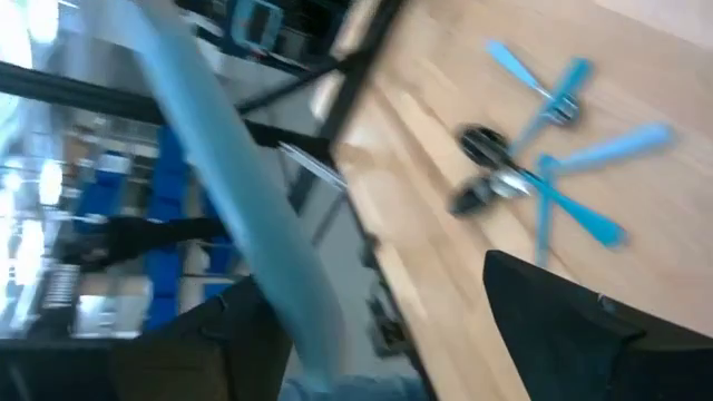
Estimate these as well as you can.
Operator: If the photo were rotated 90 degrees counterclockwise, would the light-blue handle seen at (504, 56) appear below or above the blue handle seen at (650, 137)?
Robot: below
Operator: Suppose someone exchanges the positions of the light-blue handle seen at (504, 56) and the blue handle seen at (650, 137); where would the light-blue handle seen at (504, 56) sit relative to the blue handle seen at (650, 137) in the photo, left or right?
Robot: right
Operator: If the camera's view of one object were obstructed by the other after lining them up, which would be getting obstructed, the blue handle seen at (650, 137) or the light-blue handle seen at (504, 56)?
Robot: the light-blue handle
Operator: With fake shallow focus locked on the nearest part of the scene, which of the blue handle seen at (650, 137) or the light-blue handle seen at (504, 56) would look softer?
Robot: the light-blue handle
